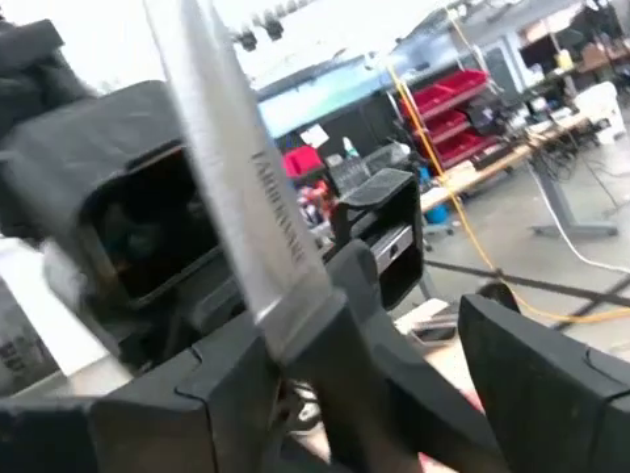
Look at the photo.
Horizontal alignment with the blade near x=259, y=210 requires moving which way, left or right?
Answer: Easy: left.
